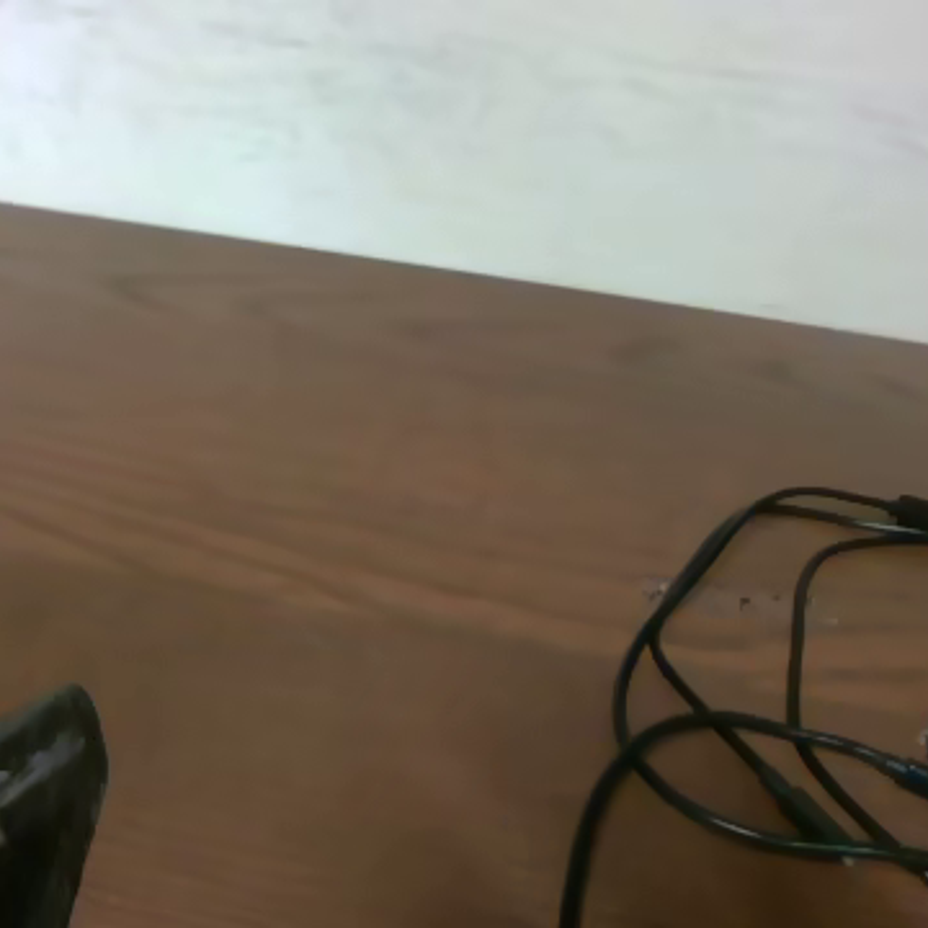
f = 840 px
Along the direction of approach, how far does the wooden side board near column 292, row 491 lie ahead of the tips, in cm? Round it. approx. 26 centimeters
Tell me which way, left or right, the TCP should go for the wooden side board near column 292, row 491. left
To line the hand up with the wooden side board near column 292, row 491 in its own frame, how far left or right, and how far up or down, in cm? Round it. 9 centimeters to the left; 10 centimeters down
